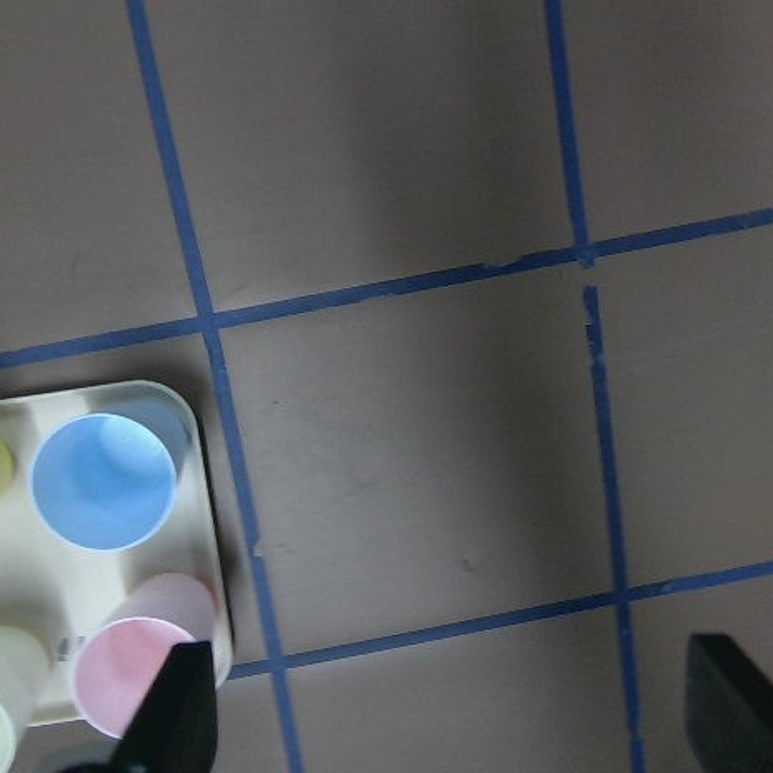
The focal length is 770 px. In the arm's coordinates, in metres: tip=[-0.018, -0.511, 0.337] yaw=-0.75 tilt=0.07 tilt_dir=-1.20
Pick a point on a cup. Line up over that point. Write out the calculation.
Cup: pixel (169, 610)
Going straight down, the gripper lands at: (375, 389)
Offset right in the picture: about -0.125 m
Offset up in the picture: about -0.117 m
Picture right, in the arm's axes = (cos(yaw), sin(yaw)) = (cos(-0.75), sin(-0.75)) = (0.732, -0.682)
Picture up, in the arm's axes = (-sin(yaw), cos(yaw)) = (0.682, 0.732)
Move = offset right * picture right + offset up * picture up = -0.125 * (0.732, -0.682) + (-0.117) * (0.682, 0.732) = (-0.171, 0.000) m
New position = tip + move = (-0.018, -0.511) + (-0.171, 0.000) = (-0.189, -0.511) m
Distance to move = sqrt((-0.171)^2 + 0.000^2) = 0.171 m
Lined up before the move (within 0.02 m)? 0.171 >= 0.02, so no
